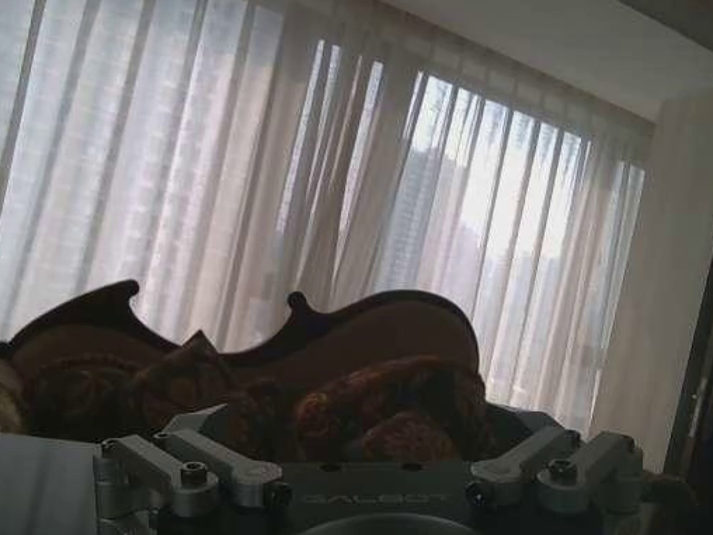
### camera to pixel (149, 76) distance pls
2.2 meters

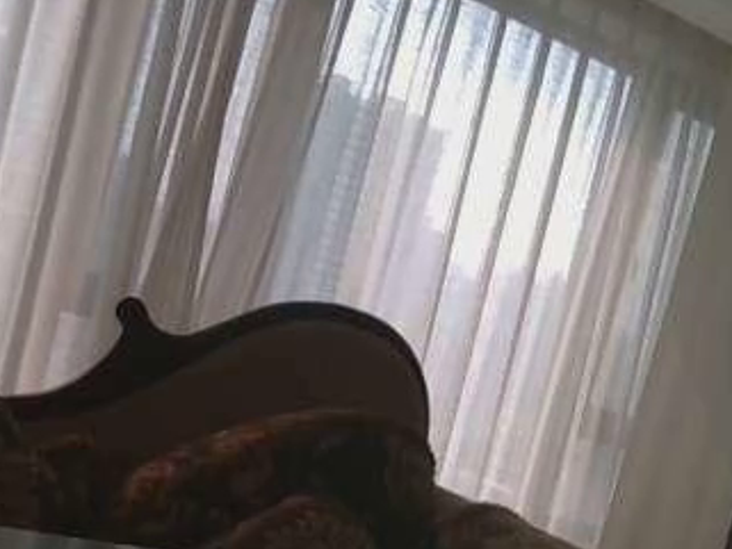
### camera to pixel (350, 513) distance pls
1.7 meters

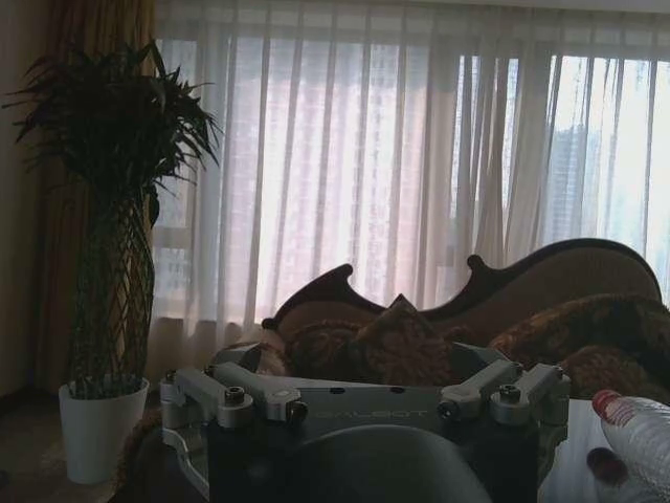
### camera to pixel (495, 327) distance pls
1.7 meters

